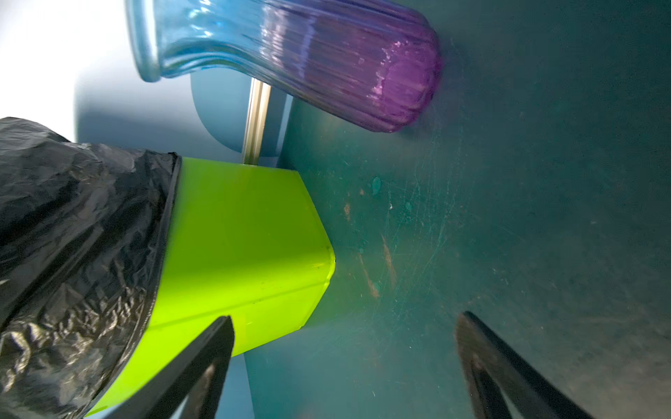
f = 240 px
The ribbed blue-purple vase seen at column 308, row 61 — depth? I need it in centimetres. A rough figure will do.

17

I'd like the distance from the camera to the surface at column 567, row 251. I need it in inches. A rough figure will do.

6

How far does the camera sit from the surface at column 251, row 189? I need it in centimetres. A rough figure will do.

39

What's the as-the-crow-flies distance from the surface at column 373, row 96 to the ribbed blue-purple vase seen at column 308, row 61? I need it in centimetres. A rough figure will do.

6

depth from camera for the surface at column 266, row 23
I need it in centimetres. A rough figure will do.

15

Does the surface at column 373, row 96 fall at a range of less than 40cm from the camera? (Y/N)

Y

